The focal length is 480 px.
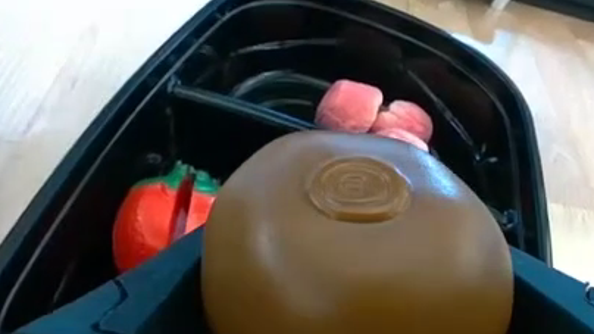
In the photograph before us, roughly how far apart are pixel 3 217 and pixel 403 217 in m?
0.161

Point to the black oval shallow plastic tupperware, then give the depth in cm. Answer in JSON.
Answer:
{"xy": [84, 237], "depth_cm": 14.3}

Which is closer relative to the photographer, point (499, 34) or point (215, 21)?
point (215, 21)

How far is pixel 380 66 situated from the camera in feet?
0.784

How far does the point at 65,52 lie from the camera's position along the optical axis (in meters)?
0.231

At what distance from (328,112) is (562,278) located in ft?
0.495

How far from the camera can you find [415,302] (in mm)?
67

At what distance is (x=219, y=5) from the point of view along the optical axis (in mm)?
202

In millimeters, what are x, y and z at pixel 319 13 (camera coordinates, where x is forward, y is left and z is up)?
(232, -11, 75)

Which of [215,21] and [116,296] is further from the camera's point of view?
[215,21]

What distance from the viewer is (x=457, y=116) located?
22.9 centimetres

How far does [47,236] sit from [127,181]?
0.036 meters

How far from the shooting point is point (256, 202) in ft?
0.253

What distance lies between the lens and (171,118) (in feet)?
0.598

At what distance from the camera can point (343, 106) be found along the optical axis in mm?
216

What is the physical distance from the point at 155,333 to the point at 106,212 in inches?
3.86

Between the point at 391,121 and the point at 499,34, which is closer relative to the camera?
the point at 391,121

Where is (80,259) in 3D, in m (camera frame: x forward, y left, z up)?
(0.142, 0.065, -0.028)
